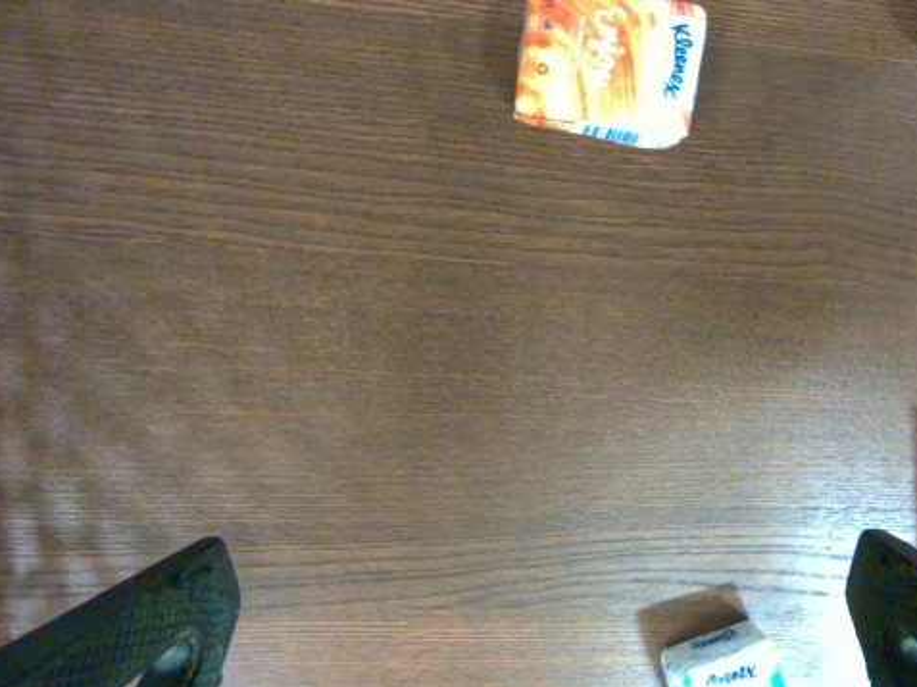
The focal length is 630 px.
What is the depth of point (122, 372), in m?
0.273
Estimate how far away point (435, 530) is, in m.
0.300
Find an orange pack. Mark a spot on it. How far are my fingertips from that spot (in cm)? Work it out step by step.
Where the fingertips would meet: at (540, 568), depth ≈ 9.5 cm
Orange pack: at (612, 50), depth ≈ 25.3 cm
Ahead = object depth - fingertip depth = 25.3 - 9.5 = 15.8 cm
Right of the fingertips ≈ 2.7 cm
Down from the fingertips ≈ -15.4 cm
Straight-line distance = sqrt(ahead^2 + right^2 + down^2) = sqrt(15.8^2 + 2.7^2 + (-15.4)^2) = 22.2 cm
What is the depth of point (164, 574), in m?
0.079
